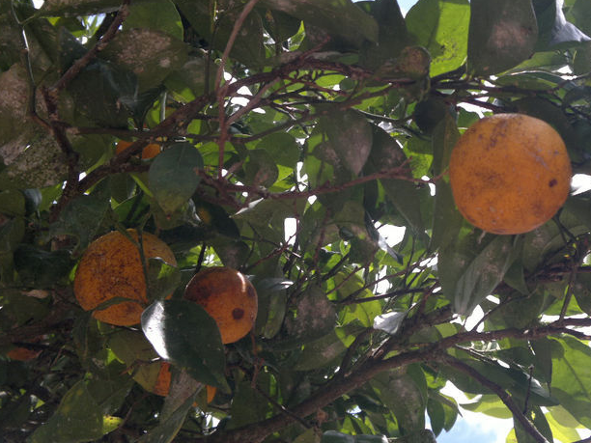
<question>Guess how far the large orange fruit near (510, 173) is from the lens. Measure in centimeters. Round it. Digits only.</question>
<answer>58</answer>
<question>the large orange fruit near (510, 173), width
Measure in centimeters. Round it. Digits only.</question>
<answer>7</answer>
